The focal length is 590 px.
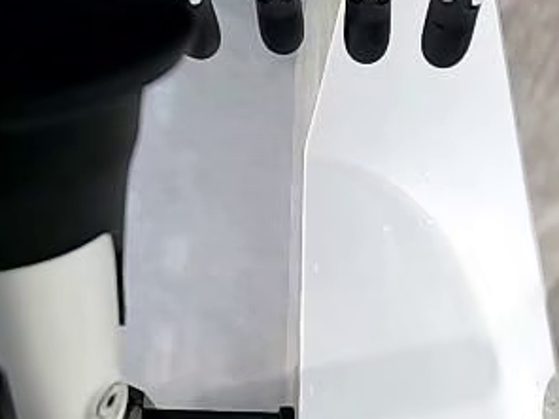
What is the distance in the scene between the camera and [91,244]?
2.74 inches

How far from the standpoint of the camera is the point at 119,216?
0.07 metres

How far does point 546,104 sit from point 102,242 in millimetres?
73

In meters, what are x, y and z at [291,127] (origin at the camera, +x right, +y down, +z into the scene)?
(0.012, -0.082, 0.606)

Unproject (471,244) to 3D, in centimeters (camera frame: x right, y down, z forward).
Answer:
(12.7, 2.3, 39.1)

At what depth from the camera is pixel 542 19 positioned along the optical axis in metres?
0.10

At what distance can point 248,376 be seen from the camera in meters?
0.49

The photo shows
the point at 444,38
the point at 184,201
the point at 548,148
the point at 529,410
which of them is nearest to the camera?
the point at 548,148

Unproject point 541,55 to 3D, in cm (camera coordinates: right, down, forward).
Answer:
(4.4, -2.6, 10.0)

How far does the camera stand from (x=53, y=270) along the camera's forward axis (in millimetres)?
67

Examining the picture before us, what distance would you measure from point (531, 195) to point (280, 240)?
1.473ft

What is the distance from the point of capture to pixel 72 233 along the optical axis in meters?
0.07

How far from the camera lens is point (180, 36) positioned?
6.6 centimetres

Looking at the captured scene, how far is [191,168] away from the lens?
57.6 centimetres

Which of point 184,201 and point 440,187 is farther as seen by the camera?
point 184,201

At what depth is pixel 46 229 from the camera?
0.210ft

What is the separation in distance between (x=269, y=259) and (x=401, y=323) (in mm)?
178

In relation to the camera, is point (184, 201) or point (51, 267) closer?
point (51, 267)

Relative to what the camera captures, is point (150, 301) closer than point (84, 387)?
No

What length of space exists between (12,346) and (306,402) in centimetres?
32.5

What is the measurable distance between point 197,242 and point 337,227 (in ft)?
0.53

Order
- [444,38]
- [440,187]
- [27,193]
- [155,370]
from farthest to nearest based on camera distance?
[155,370]
[440,187]
[444,38]
[27,193]

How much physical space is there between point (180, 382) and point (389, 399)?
0.19 metres
